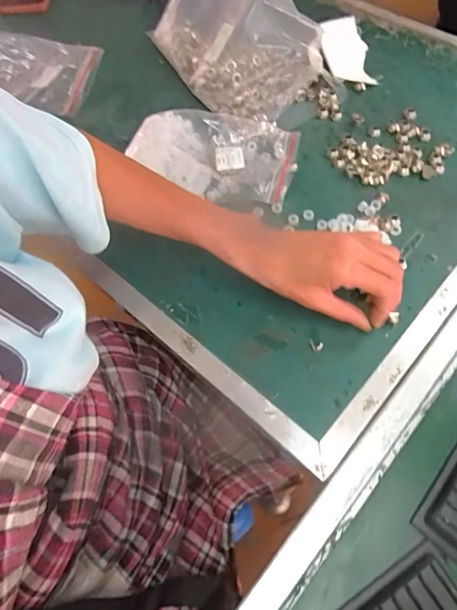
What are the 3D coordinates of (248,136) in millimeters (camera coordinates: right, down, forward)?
(25, -197, 495)

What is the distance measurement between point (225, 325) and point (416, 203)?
248 millimetres

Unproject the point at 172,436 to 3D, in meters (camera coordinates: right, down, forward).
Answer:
(-0.055, 0.132, 0.445)

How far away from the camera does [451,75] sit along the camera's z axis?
1.841 ft

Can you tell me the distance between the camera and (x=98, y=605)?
34.7 cm

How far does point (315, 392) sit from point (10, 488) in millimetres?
227

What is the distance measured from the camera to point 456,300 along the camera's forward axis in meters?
0.392

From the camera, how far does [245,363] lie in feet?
1.231

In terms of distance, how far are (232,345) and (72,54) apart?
488mm

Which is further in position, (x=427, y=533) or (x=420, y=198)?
(x=420, y=198)

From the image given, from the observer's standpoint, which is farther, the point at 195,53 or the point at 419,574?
the point at 195,53

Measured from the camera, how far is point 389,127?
506 millimetres

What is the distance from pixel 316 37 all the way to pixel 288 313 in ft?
1.189

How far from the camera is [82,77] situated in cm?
57.7

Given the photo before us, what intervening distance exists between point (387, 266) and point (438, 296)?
9.4cm

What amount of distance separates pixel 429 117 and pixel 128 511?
54.9cm

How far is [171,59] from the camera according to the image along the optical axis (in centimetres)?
58.9

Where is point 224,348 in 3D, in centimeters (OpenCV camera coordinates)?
(-0.3, 3.8, 38.3)

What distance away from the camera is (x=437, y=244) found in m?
0.424

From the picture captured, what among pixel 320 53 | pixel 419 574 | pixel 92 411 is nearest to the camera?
pixel 419 574

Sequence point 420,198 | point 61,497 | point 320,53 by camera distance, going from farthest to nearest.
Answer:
1. point 320,53
2. point 420,198
3. point 61,497

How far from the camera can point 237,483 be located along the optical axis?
55.9 cm

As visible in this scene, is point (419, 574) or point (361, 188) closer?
point (419, 574)
